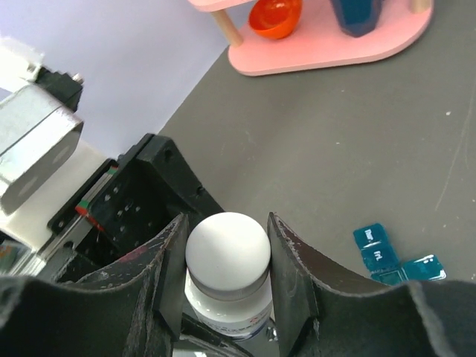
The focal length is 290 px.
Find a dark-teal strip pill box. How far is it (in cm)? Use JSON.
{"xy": [387, 252], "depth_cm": 37.6}
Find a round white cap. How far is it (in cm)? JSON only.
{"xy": [227, 245], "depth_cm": 13.2}
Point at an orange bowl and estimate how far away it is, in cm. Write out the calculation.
Pixel: (276, 15)
Edges: (248, 20), (299, 20)
Span in the image = 299 − 248 = 51 px
Actual span ≈ 10.4 cm
Distance = focal length × actual span / span in the image = 290 × 10.4 / 51 = 59.1 cm
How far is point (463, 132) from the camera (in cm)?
40.7
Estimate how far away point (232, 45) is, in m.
0.668
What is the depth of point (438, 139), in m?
0.420
